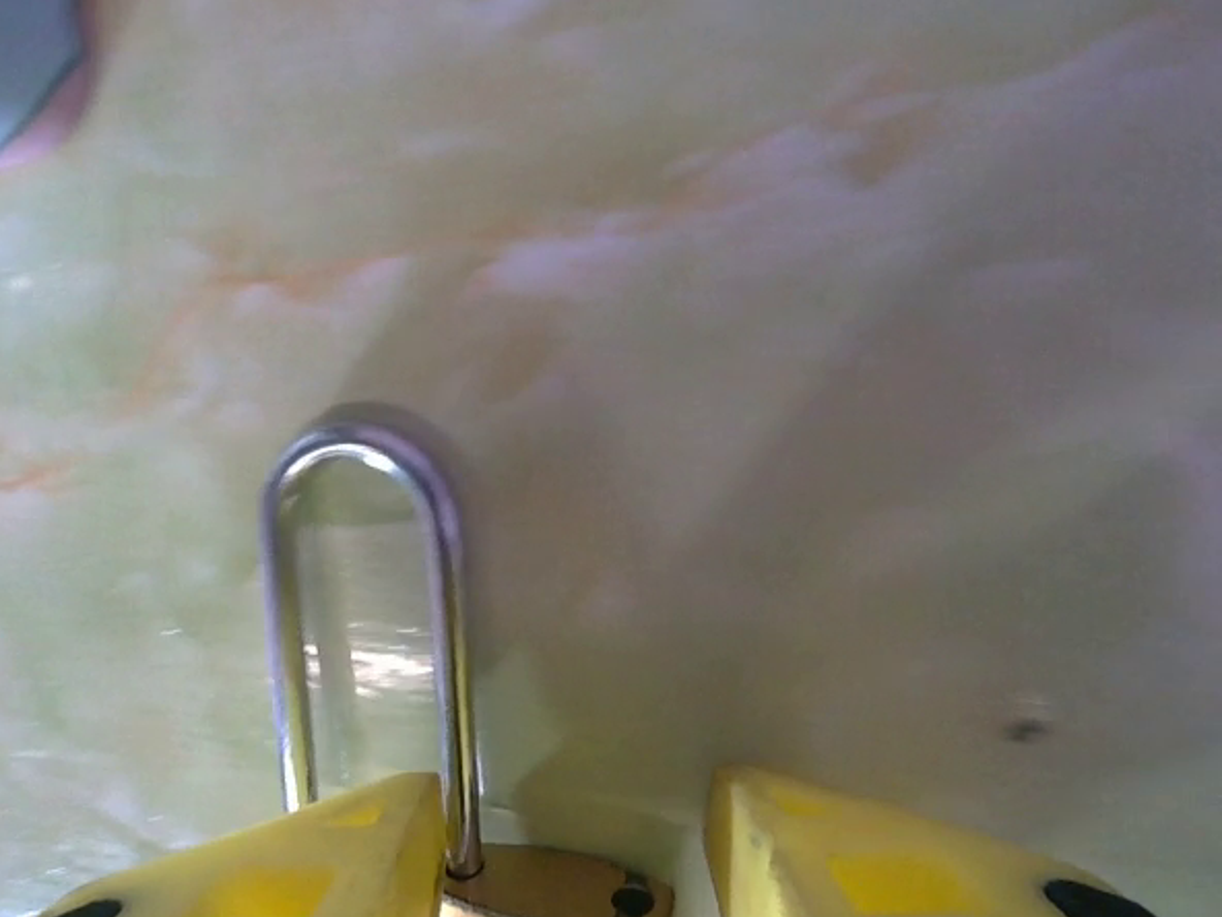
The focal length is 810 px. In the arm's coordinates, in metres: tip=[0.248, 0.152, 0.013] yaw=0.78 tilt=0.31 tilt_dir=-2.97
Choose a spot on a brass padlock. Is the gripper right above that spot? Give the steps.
Brass padlock: pixel (535, 913)
Spot straight below the gripper: (591, 783)
Error right in the picture ≈ -0.005 m
Error up in the picture ≈ -0.013 m
Picture right, in the arm's axes = (cos(yaw), sin(yaw)) = (cos(0.78), sin(0.78)) = (0.711, 0.703)
Picture up, in the arm's axes = (-sin(yaw), cos(yaw)) = (-0.703, 0.711)
Move = error right × picture right + error up × picture up = -0.005 × (0.711, 0.703) + (-0.013) × (-0.703, 0.711) = (0.006, -0.013) m
Goal = tip + move = (0.248, 0.152) + (0.006, -0.013) = (0.254, 0.139) m
Length of the move = √(0.006² + (-0.013)²) = 0.014 m
Lined up (within 0.02 m)? 0.014 < 0.02, so yes
